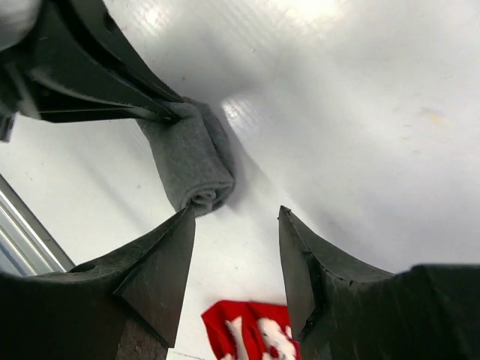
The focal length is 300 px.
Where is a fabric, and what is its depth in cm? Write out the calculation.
Location: (190, 148)
Endpoints: (171, 102), (214, 209)
Size in the image = √((214 − 171)² + (209 − 102)²) = 115 px
Real size ≈ 7.7 cm
Distance from the camera = focal length × real size ÷ size in the image = 300 × 7.7 ÷ 115 = 20.1 cm
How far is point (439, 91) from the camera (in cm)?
16.6
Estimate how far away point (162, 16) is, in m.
0.211
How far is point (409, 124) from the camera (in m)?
0.175
